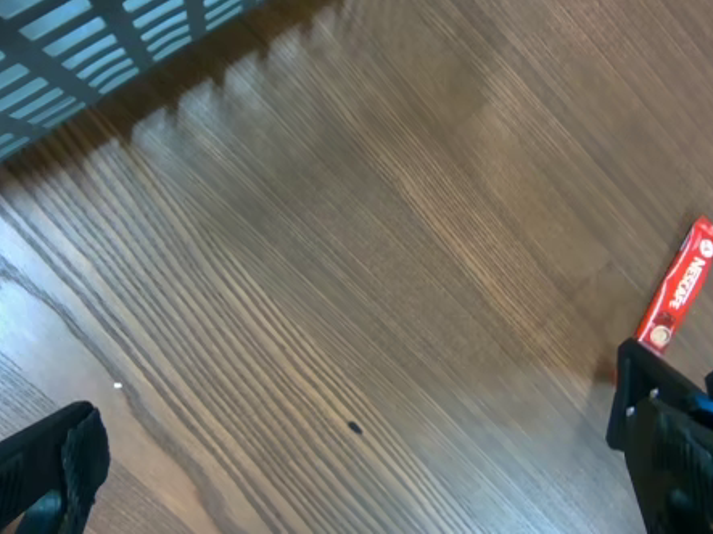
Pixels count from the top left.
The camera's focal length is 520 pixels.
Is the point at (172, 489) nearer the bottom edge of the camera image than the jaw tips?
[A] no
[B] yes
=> B
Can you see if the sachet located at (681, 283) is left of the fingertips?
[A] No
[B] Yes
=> A
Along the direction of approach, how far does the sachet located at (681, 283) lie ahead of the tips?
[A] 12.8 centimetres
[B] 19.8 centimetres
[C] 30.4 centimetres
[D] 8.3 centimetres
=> C
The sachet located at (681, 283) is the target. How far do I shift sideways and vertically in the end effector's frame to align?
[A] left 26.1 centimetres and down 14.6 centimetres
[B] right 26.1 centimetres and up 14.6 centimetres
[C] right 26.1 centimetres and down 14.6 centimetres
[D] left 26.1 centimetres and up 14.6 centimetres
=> C
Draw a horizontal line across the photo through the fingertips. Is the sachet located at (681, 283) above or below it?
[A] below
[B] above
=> B
